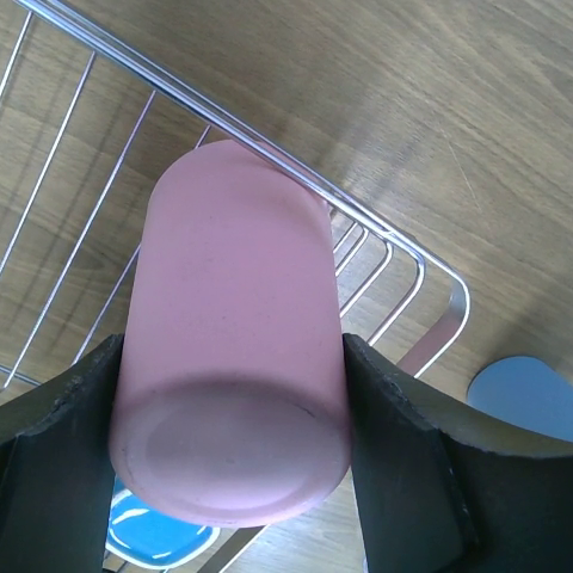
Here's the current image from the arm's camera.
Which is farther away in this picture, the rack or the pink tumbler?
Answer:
The rack.
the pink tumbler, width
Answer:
0.058 m.
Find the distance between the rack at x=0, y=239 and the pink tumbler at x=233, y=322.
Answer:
0.224 m.
